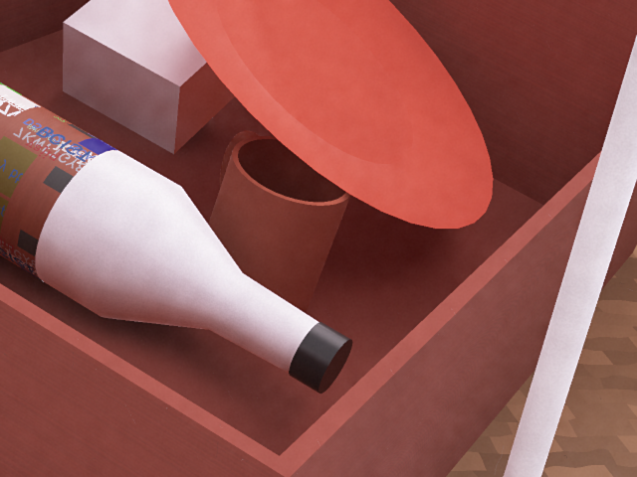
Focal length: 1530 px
* **camera-to-block at (140, 70) distance:** 90.2 cm
* **dist the bottle at (137, 245) to the mug at (273, 221):** 8.2 cm
* **point (93, 285) depth value:** 73.4 cm
* **the block at (140, 70) to point (26, 238) dist:** 19.2 cm
* **point (527, 69) depth value:** 100.9 cm
* **point (345, 219) rearward offset from the bottle at (137, 245):** 20.7 cm
* **distance camera to the mug at (273, 221):** 77.8 cm
* **depth to point (26, 238):** 74.2 cm
